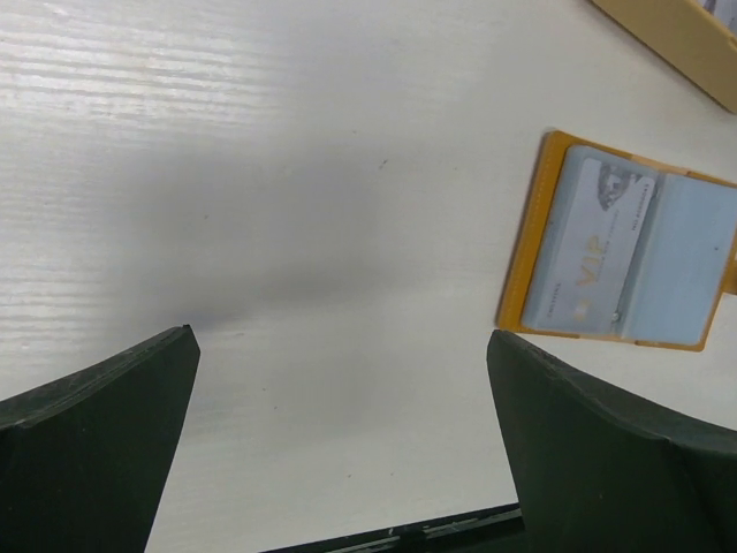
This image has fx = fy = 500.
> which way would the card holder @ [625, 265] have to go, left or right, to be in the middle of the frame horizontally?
left
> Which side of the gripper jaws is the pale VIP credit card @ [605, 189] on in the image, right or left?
right
